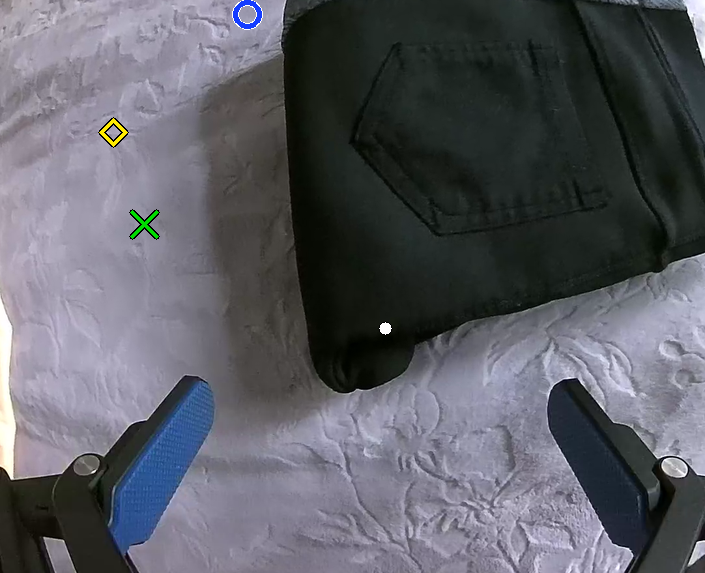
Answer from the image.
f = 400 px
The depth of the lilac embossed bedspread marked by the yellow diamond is 24.0 cm.
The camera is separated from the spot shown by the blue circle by 23.8 cm.
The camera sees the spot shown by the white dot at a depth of 16.6 cm.
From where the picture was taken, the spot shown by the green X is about 23.0 cm away.
